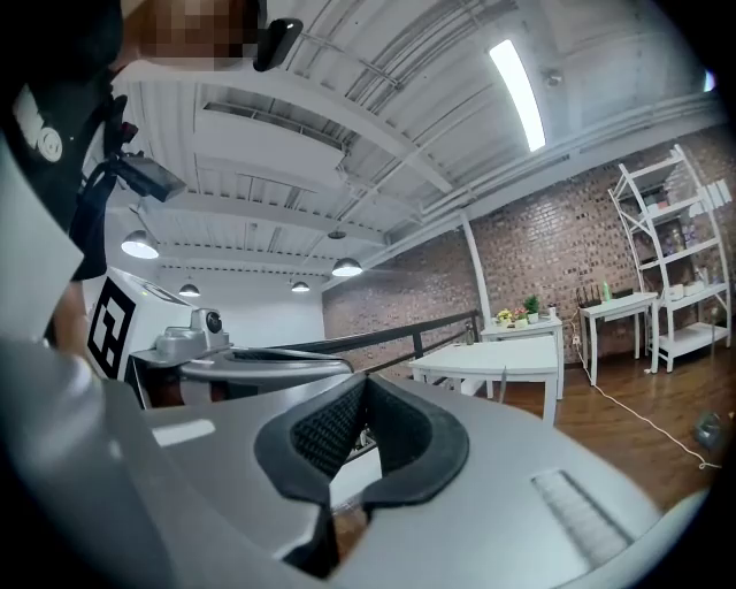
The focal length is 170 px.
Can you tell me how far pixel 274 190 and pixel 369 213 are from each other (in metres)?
1.65

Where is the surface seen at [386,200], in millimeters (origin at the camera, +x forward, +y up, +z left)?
(2510, 1434, -285)

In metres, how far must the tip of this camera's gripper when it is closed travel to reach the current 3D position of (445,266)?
3.12

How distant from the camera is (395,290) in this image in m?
3.77

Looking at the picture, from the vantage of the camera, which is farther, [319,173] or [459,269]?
[459,269]

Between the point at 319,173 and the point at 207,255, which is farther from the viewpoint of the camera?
the point at 207,255

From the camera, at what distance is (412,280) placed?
135.01 inches

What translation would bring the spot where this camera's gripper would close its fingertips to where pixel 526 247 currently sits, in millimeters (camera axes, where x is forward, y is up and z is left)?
(1702, 652, -2103)

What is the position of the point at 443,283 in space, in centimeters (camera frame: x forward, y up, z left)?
(290.3, 16.3, -130.8)

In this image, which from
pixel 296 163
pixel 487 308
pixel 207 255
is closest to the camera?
pixel 296 163

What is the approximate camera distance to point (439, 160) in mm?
1862

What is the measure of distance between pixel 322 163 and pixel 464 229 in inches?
91.60

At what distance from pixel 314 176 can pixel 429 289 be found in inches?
101.23

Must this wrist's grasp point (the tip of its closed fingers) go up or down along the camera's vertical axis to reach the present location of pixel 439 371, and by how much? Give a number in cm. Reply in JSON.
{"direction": "down", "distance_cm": 38.5}

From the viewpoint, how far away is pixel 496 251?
2.16 metres

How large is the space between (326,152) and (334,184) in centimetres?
47.1

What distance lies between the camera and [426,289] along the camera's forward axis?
3182 mm

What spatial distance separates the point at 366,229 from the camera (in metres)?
3.46

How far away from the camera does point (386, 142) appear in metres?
1.42

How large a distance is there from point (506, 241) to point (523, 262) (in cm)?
39.6

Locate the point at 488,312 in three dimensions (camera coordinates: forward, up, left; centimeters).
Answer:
(218.9, -27.8, -170.5)

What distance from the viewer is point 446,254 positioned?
285.0 cm

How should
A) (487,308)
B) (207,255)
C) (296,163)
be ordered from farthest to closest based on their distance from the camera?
(207,255)
(487,308)
(296,163)

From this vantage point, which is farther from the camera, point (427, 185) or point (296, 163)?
point (427, 185)

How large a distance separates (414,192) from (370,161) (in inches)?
36.78

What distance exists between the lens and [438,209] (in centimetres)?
256.2

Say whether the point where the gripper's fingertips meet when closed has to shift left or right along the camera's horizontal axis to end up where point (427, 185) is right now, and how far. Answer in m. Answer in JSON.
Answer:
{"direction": "right", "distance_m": 0.916}
